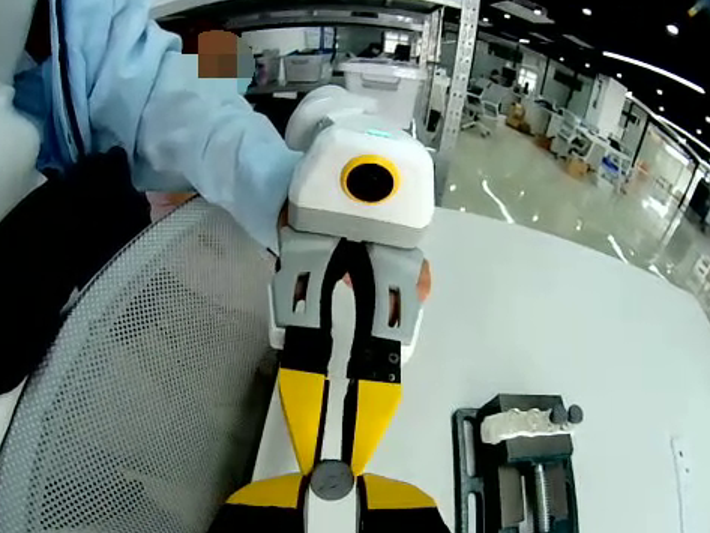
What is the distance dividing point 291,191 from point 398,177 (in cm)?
5.4

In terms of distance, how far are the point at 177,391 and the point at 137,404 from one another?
0.041 metres

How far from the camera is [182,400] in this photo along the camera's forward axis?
21.8 centimetres

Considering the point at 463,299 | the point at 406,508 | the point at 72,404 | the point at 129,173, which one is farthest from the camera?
the point at 463,299

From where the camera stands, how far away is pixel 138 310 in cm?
19.9

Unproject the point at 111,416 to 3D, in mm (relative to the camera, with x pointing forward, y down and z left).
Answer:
(155, 98, 171)

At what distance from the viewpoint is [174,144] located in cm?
22.2

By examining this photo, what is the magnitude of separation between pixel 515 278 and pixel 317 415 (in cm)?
41.5

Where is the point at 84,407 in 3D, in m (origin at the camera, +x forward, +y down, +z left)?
(0.136, 0.085, 0.178)

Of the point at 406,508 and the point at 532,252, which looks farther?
the point at 532,252

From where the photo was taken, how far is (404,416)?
0.262m

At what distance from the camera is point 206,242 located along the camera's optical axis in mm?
269

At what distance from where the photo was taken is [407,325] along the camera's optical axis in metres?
0.158

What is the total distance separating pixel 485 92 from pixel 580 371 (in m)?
4.467

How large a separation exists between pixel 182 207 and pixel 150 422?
7.19 inches

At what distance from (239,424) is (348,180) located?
0.793 ft

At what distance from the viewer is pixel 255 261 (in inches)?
12.59

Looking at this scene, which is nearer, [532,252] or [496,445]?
[496,445]

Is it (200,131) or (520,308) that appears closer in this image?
(200,131)

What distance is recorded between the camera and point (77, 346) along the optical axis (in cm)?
14.3

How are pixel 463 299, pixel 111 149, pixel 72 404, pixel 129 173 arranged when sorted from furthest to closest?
pixel 463 299
pixel 129 173
pixel 111 149
pixel 72 404

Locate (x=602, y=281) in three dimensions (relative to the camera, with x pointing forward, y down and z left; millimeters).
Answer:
(485, 5, -488)

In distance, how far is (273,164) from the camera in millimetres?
226
